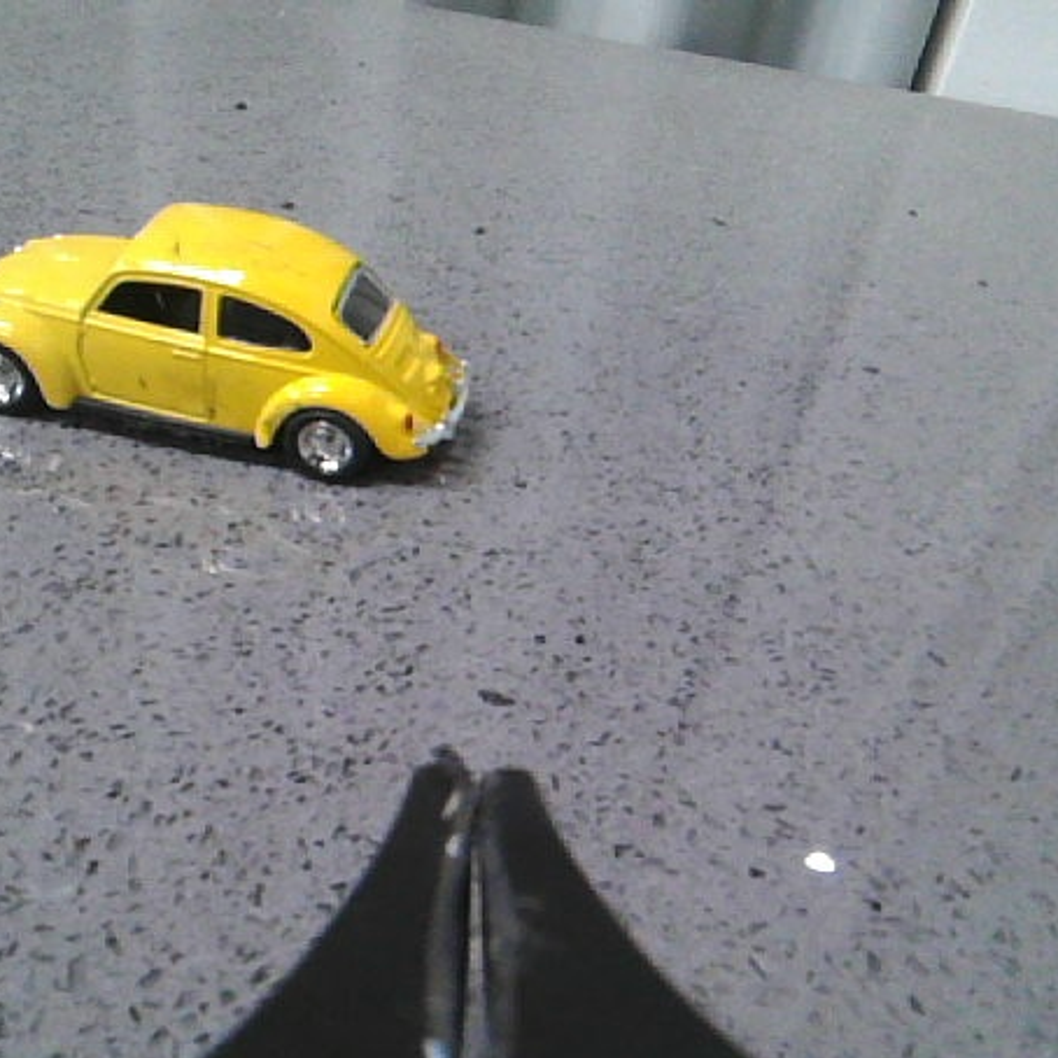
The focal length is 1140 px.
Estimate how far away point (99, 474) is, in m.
0.230
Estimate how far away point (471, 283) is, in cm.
32.8
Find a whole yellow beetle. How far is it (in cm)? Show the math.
Position in the image: (203, 339)
Edges: (190, 424), (234, 207)
Span in the image = √((234 − 190)² + (424 − 207)²) = 221 px
True span ≈ 4.7 cm
Depth = focal length × true span / span in the image = 1140 × 4.7 / 221 = 24.2 cm
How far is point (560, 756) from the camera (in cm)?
18.6
